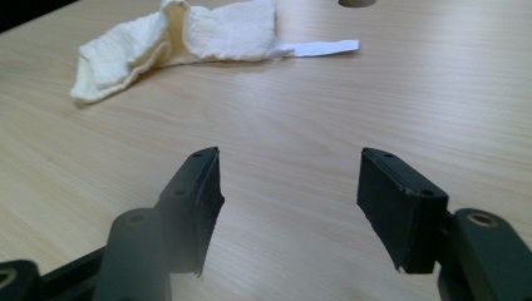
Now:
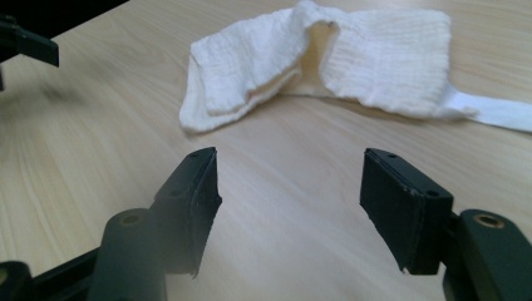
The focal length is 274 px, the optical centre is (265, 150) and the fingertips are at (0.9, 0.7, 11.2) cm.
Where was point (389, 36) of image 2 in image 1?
[239, 19]
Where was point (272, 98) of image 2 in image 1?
[152, 68]
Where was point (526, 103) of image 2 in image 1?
[323, 41]
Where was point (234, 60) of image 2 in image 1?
[118, 51]
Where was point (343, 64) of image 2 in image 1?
[205, 39]
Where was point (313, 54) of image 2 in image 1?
[177, 32]
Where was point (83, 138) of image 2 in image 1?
out of view
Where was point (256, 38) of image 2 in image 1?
[135, 31]
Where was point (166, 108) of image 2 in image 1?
[57, 95]
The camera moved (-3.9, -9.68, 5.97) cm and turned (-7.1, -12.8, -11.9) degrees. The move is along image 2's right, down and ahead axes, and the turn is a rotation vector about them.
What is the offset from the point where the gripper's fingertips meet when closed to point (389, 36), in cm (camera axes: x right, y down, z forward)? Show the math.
In image 1: (239, 19)
Lens distortion: small
With the camera's turn undone = (239, 19) rotated by (7.1, 12.8, 11.9) degrees = (334, -24)
Disparity in y = -24 − 36 = -60 px
Pixels from centre = -24 − 150 = -174 px
Depth = (focal length × move down − pixels from centre × move ahead) ÷ disparity = (274 × (-9.68) − (-174) × 5.97) ÷ (-60) = (-2652.32 − (-1038.78)) ÷ (-60) = -1613.54 ÷ (-60) = 26.9 cm
Right of the camera ≈ 12.3 cm
Down from the camera ≈ -11.2 cm
Offset = (right, down, depth) − fingertips = (12.3, -11.2, 26.9) − (0.9, 0.7, 11.2) = (11.4, -11.9, 15.7) cm
Would the fingertips close on that exact spot? no
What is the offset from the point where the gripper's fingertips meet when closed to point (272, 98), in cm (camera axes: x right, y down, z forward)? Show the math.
In image 1: (152, 68)
Lens distortion: small
With the camera's turn undone = (152, 68) rotated by (7.1, 12.8, 11.9) degrees = (237, 20)
Disparity in y = 20 − 98 = -78 px
Pixels from centre = 20 − 150 = -130 px
Depth = (focal length × move down − pixels from centre × move ahead) ÷ disparity = (274 × (-9.68) − (-130) × 5.97) ÷ (-78) = (-2652.32 − (-776.1)) ÷ (-78) = -1876.22 ÷ (-78) = 24.1 cm
Right of the camera = (x − centre x) × depth ÷ focal length = (272 − 265) × 24.1 ÷ 274 = 0.6 cm
Down from the camera = (y − centre y) × depth ÷ focal length = (98 − 150) × 24.1 ÷ 274 = -4.6 cm
Offset = (right, down, depth) − fingertips = (0.6, -4.6, 24.1) − (0.9, 0.7, 11.2) = (-0.3, -5.3, 12.9) cm
Would the fingertips close on that exact spot? no
